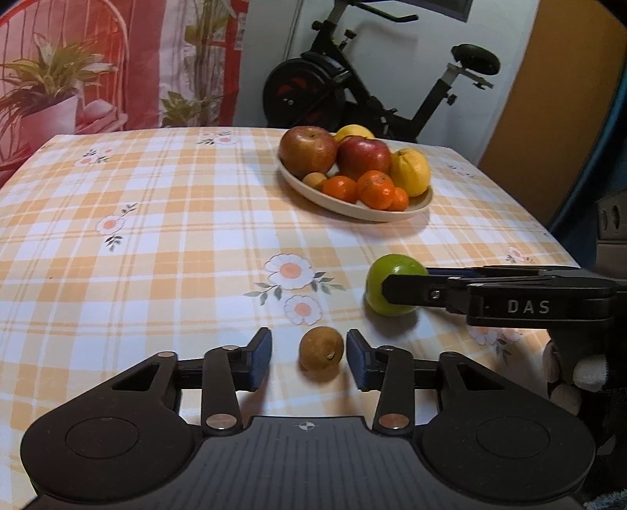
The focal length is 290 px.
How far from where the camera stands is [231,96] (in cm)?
89.9

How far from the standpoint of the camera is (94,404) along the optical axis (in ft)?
0.18

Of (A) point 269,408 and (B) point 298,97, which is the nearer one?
(A) point 269,408

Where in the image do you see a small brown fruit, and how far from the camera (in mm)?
(321, 348), 151 mm

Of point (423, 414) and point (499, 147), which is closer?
point (423, 414)

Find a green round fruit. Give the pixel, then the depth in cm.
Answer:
(388, 271), 19.2 cm

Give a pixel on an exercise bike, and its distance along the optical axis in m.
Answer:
(353, 90), 1.136 m

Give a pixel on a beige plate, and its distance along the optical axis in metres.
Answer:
[353,212], 0.276 metres

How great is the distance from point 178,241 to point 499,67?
119.5 centimetres

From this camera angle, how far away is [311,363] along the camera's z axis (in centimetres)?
15.5

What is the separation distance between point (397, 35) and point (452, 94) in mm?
499

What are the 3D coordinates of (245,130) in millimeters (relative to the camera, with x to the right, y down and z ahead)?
(-101, -221, 436)

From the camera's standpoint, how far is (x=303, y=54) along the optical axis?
1.12 meters

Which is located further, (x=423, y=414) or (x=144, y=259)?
(x=144, y=259)

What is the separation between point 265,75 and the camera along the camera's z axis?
4.490ft

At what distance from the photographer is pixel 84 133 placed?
450 millimetres

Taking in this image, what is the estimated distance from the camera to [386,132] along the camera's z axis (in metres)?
1.11

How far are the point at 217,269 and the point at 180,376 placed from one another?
140 mm

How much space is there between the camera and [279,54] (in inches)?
52.39

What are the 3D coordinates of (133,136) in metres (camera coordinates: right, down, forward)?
(-0.278, -0.206, 0.373)

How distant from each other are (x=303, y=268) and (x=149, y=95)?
697mm
